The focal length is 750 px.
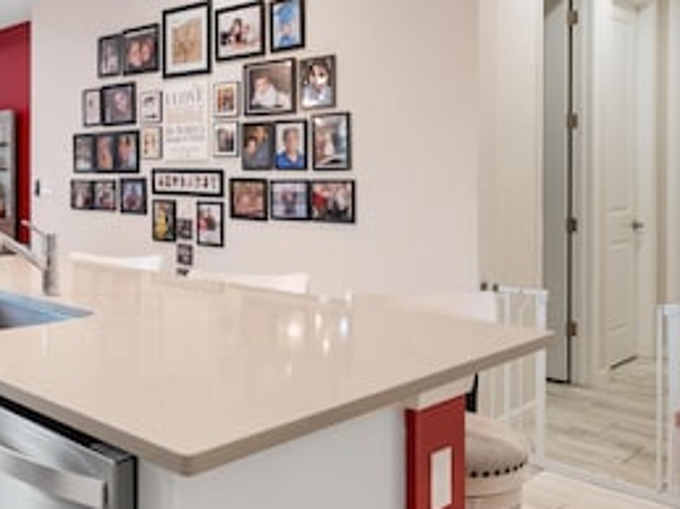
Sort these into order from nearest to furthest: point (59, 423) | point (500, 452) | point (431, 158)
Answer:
point (59, 423) → point (500, 452) → point (431, 158)

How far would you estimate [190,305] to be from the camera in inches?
77.7

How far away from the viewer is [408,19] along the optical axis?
3534 millimetres

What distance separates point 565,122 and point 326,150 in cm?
170

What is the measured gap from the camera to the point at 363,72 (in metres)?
3.68

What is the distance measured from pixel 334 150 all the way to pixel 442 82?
2.08ft

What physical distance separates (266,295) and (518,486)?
2.54 ft

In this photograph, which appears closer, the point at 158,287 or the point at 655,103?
the point at 158,287

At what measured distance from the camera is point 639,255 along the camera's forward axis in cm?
544

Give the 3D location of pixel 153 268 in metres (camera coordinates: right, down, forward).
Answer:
(-0.72, 0.06, 2.80)

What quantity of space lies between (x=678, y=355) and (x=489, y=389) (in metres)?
0.75

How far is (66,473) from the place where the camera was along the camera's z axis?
110 centimetres

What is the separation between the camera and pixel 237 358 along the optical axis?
4.72ft

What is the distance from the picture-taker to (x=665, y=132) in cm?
547

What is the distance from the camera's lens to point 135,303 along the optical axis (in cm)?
199

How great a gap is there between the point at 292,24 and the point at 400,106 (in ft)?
2.52

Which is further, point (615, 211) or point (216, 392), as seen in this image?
point (615, 211)

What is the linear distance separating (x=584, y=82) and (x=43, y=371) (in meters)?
4.12

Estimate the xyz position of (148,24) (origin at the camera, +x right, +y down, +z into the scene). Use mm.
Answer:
(-1221, -1465, 4497)

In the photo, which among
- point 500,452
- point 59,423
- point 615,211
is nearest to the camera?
point 59,423

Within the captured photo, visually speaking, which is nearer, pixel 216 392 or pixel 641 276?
pixel 216 392

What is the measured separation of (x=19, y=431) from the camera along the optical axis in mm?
1199

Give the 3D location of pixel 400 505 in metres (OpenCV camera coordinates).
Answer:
(0.09, 0.44, 1.44)
